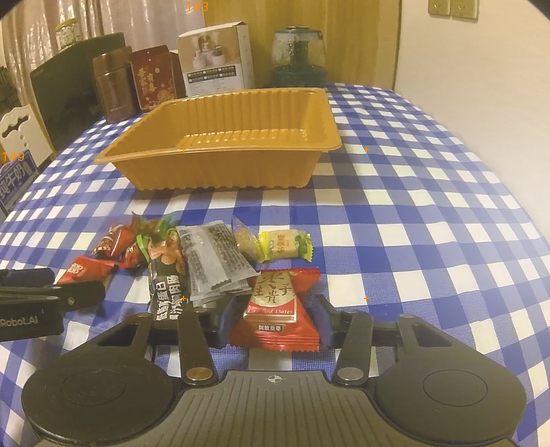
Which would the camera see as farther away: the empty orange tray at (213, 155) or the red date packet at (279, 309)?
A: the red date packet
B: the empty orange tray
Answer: B
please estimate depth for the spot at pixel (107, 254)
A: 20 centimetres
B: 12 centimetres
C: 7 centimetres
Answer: A
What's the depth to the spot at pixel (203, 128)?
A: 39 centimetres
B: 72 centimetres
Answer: A
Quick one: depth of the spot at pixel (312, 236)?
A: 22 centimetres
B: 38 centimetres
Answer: A
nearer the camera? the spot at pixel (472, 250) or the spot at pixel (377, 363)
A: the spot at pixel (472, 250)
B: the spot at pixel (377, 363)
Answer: B
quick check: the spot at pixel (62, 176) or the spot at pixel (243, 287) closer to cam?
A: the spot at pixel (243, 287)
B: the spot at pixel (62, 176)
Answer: A
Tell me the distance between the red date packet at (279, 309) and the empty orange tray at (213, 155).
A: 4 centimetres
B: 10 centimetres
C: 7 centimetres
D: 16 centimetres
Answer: D
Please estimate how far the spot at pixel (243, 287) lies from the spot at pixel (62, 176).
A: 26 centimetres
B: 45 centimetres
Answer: B
